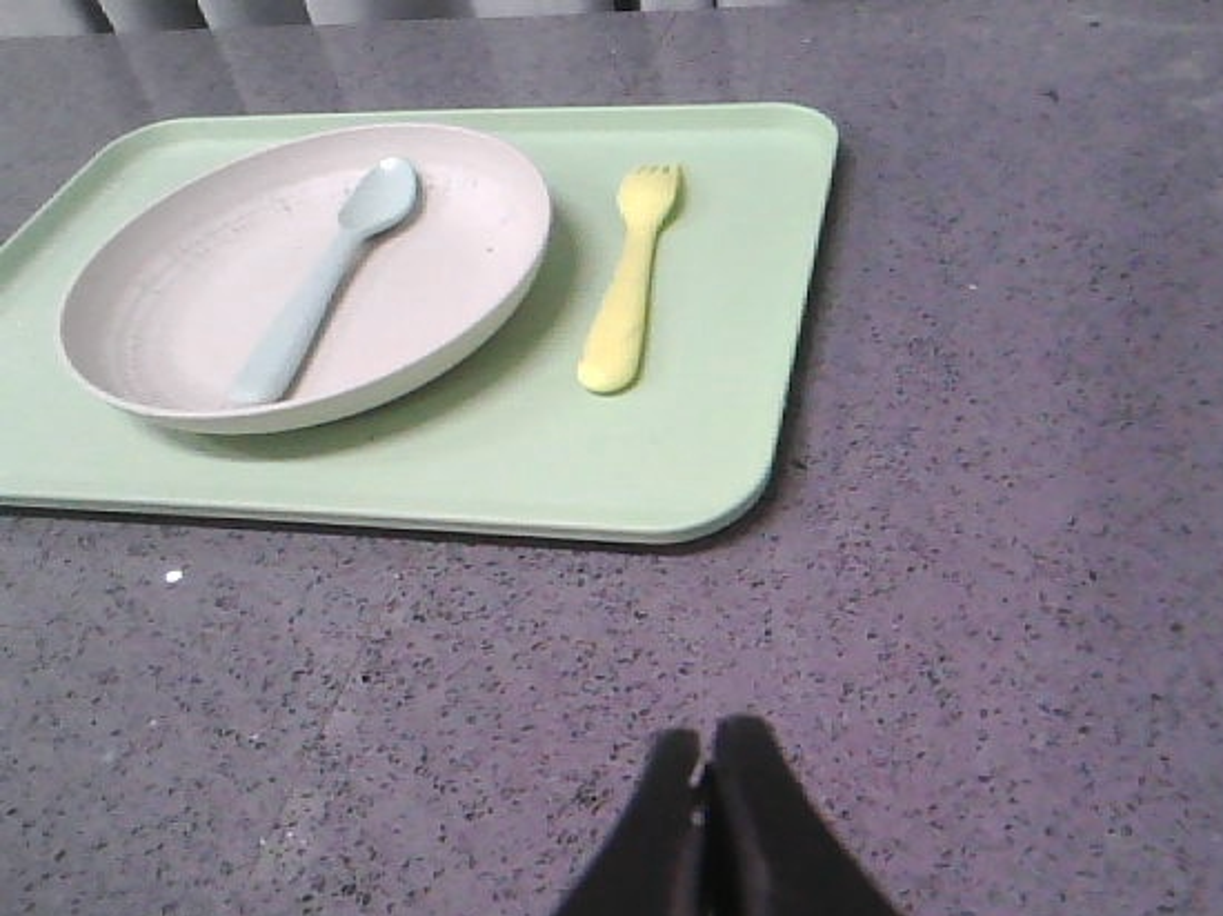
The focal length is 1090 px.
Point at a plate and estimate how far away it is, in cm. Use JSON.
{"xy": [170, 310], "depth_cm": 46.5}
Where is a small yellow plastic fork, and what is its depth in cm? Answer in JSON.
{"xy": [610, 361], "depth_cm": 40.5}
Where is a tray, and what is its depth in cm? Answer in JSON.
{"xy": [496, 450], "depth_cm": 38.5}
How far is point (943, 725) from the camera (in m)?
0.291
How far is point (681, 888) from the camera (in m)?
0.081
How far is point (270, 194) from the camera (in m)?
0.508
